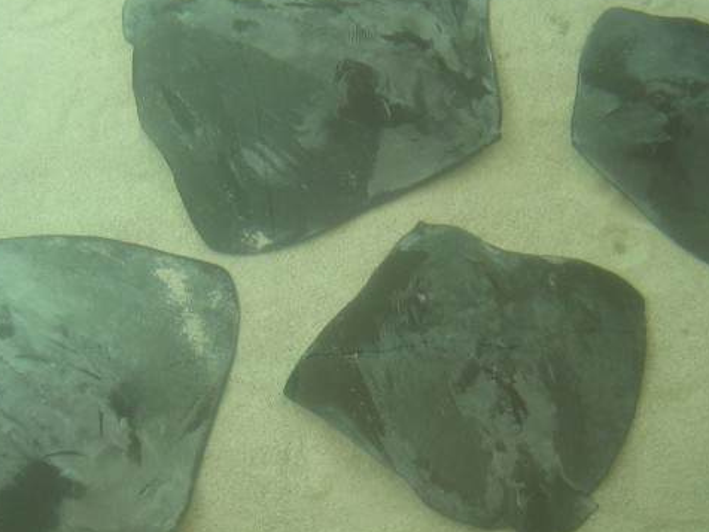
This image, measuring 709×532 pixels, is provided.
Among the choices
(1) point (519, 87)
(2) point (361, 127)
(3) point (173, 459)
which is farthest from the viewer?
(1) point (519, 87)

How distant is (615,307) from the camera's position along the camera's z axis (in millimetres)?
2781

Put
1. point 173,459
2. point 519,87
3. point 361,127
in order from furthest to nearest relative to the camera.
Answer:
1. point 519,87
2. point 361,127
3. point 173,459

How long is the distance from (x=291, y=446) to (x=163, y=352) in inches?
27.4

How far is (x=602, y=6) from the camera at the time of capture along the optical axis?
371cm

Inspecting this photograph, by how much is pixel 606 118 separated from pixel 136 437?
253cm

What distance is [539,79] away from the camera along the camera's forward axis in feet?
11.6

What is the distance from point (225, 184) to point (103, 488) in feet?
4.60

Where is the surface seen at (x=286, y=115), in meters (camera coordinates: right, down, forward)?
(-0.31, -0.69, 2.98)

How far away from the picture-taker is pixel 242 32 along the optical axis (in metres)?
3.06

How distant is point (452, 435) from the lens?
2467mm

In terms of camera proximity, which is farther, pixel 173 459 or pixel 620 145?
pixel 620 145

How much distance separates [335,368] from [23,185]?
6.89 feet

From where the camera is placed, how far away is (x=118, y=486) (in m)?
2.37

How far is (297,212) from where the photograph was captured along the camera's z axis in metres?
2.98

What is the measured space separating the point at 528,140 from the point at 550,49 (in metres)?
0.59

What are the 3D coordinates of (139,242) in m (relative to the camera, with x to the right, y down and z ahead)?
(-1.10, -0.12, 3.27)

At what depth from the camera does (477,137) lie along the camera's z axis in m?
3.05

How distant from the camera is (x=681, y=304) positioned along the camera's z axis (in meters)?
3.04

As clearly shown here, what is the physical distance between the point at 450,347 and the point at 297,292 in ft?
2.90

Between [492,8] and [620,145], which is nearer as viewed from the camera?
[620,145]

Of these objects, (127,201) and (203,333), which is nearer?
(203,333)

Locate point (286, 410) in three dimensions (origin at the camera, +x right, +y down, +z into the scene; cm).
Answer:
(-30, 64, 288)
